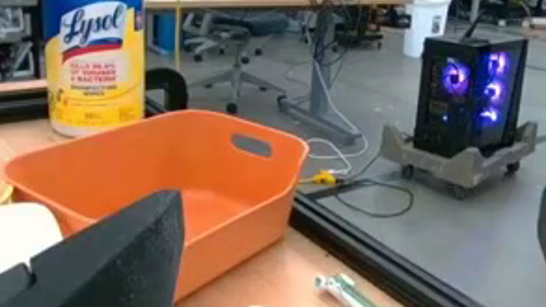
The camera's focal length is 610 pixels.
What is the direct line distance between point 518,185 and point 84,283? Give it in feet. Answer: around 9.2 feet
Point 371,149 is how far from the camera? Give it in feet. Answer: around 9.7 feet
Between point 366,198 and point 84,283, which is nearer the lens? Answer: point 84,283
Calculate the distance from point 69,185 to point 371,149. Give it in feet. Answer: around 8.4 feet
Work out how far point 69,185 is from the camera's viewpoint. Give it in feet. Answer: around 1.6 feet
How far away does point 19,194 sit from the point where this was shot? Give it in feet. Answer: around 1.3 feet
